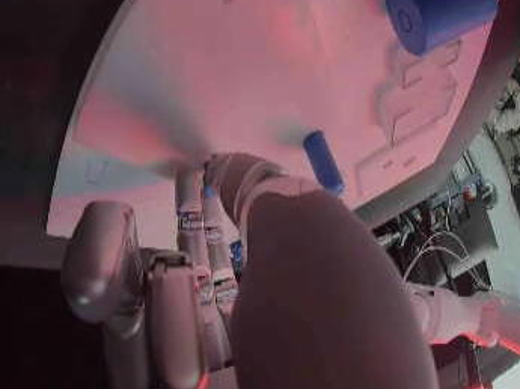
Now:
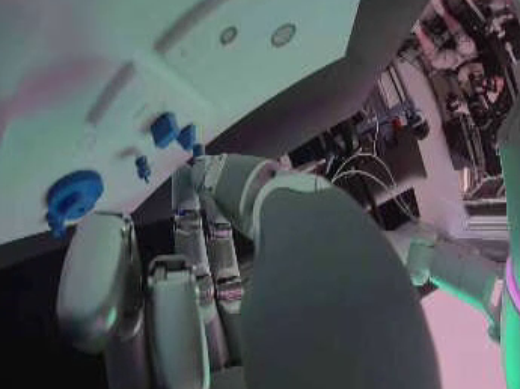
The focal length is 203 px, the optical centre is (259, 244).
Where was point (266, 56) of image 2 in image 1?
[398, 170]
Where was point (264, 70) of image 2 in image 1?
[394, 176]
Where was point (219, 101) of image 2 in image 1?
[365, 193]
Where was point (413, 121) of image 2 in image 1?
[483, 191]
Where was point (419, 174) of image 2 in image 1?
[491, 244]
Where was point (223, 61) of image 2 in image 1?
[380, 173]
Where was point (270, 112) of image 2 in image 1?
[383, 199]
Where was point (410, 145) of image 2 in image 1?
[481, 216]
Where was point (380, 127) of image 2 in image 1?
[452, 200]
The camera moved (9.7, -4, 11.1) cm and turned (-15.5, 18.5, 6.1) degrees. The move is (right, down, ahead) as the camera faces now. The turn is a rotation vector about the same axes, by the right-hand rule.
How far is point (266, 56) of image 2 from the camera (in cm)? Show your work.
In image 1: (398, 170)
Lens distortion: too large to triangulate
Estimated depth ≈ 14.9 cm
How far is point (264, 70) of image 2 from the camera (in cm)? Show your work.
In image 1: (394, 176)
Lens distortion: too large to triangulate
Estimated depth ≈ 16.7 cm
